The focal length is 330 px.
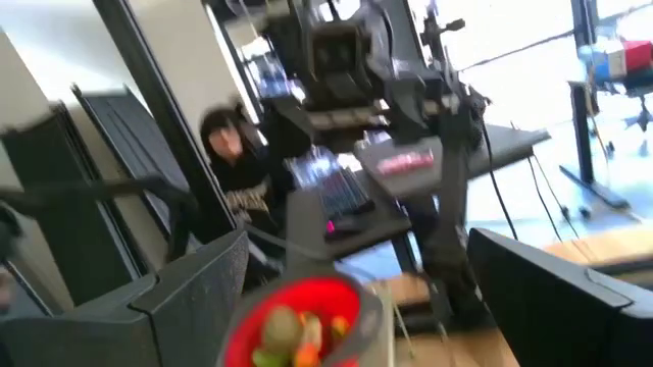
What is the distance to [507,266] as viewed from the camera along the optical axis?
87 millimetres

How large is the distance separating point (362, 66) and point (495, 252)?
0.235 m

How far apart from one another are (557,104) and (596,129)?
46.7cm

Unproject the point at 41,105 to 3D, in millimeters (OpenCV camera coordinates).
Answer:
(-2043, -549, 2289)

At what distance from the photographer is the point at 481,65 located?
10.736ft

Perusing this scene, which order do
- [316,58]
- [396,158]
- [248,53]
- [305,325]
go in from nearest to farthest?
1. [316,58]
2. [305,325]
3. [396,158]
4. [248,53]

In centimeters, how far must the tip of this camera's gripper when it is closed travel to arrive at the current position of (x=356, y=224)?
80.3

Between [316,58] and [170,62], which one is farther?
[170,62]

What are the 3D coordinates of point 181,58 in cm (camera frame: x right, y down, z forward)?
(-146.2, -120.8, 316.2)

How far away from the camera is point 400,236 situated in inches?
34.62

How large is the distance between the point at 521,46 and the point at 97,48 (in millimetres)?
3872

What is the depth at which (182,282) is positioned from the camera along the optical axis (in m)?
0.068

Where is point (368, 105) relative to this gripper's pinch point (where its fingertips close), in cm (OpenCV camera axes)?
(2.1, -8.8, 18.4)

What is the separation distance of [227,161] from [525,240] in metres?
1.800

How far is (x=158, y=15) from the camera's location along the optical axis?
3.041m

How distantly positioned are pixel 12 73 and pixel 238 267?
3112 millimetres

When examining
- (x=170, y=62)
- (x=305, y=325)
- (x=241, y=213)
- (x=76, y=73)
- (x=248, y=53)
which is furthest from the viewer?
(x=248, y=53)

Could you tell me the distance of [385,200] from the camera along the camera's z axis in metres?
1.002

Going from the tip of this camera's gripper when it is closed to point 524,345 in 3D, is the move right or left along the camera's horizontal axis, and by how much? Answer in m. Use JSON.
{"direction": "right", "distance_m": 0.037}

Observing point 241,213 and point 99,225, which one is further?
point 99,225

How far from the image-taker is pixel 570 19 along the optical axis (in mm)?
3018

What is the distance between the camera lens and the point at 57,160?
2.310 metres

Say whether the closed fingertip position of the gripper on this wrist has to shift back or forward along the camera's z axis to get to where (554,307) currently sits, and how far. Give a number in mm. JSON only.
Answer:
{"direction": "back", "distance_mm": 38}

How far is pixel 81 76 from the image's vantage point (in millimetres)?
2575

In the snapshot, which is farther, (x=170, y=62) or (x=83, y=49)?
(x=170, y=62)

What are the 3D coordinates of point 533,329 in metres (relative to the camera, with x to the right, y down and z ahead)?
(0.048, 0.035, 0.078)

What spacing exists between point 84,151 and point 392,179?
2454 mm
